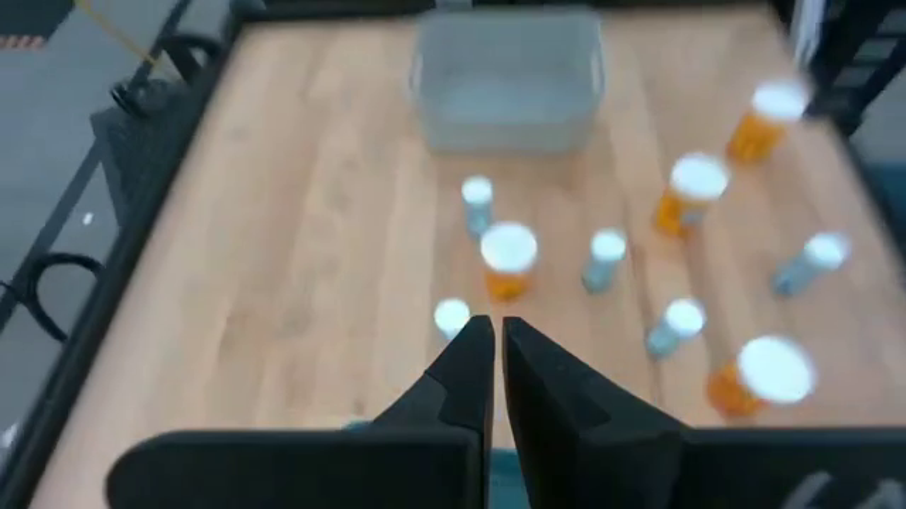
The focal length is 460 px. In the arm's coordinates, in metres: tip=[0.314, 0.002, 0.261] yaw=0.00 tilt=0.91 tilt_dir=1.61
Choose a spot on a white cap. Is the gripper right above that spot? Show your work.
White cap: pixel (775, 366)
Spot straight below the gripper: (493, 480)
Offset right in the image ≈ 0.192 m
Offset up in the image ≈ 0.059 m
Image right, in the arm's axes = (cos(yaw), sin(yaw)) = (cos(0.00), sin(0.00)) = (1.000, 0.000)
Image up, in the arm's axes = (-sin(yaw), cos(yaw)) = (0.000, 1.000)
Move = offset right · image right + offset up · image up = 0.192 · (1.000, 0.000) + 0.059 · (0.000, 1.000) = (0.192, 0.059) m
Target = tip + move = (0.314, 0.002) + (0.192, 0.059) = (0.506, 0.061) m
Distance to move = √(0.192² + 0.059²) = 0.201 m
Lined up (within 0.02 m)? 0.201 ≥ 0.02, so no
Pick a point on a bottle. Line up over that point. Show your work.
Bottle: pixel (609, 241)
Spot straight below the gripper: (493, 480)
Offset right in the image ≈ 0.100 m
Offset up in the image ≈ 0.166 m
Image right, in the arm's axes = (cos(yaw), sin(yaw)) = (cos(0.00), sin(0.00)) = (1.000, 0.000)
Image up, in the arm's axes = (-sin(yaw), cos(yaw)) = (0.000, 1.000)
Move = offset right · image right + offset up · image up = 0.100 · (1.000, 0.000) + 0.166 · (0.000, 1.000) = (0.100, 0.166) m
Target = tip + move = (0.314, 0.002) + (0.100, 0.166) = (0.414, 0.168) m
Distance to move = √(0.100² + 0.166²) = 0.194 m
Lined up before the move (within 0.02 m)? 0.194 ≥ 0.02, so no
